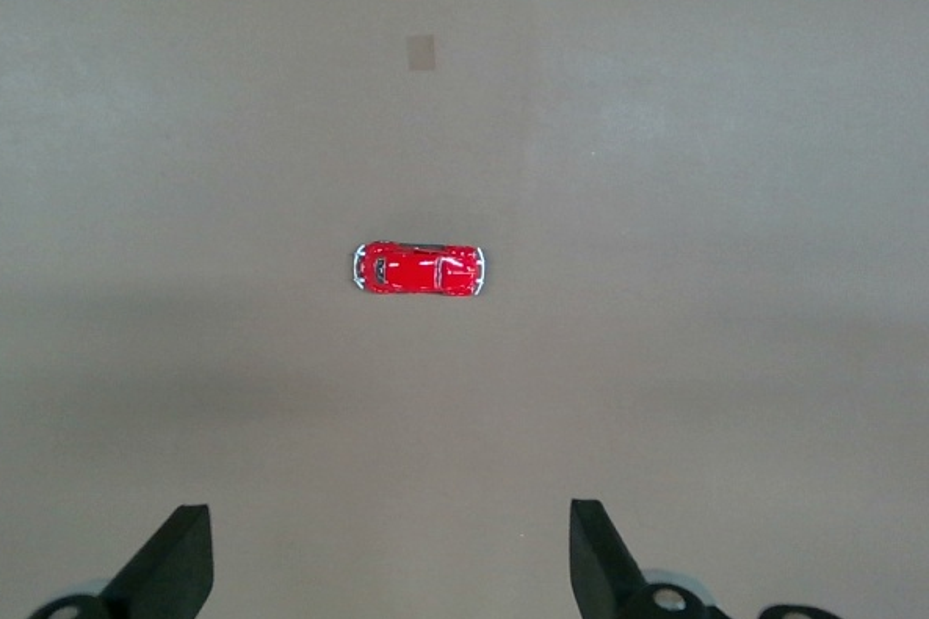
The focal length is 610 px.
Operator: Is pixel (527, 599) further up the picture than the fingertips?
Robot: no
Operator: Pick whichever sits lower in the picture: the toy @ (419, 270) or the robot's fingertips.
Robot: the robot's fingertips
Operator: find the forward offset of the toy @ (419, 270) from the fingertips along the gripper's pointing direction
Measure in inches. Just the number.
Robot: 14.9
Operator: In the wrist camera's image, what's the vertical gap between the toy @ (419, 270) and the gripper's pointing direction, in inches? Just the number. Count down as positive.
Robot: -1.6
